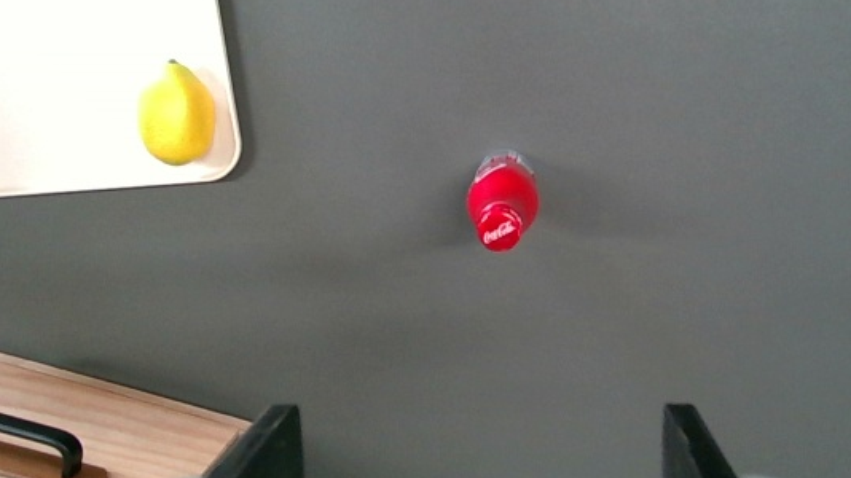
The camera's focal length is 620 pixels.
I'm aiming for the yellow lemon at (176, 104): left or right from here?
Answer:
Left, judging by the image.
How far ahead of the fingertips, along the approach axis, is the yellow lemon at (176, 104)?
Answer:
Roughly 350 millimeters ahead of the tips.
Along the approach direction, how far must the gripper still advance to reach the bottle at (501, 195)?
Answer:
That'd be 250 millimeters.
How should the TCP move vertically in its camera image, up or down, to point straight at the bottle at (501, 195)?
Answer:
It has to go up to point at the bottle at (501, 195).
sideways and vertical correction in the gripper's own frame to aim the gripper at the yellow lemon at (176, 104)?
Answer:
To line the gripper up with the yellow lemon at (176, 104) in its own frame, it should move 265 millimeters left and 90 millimeters up.
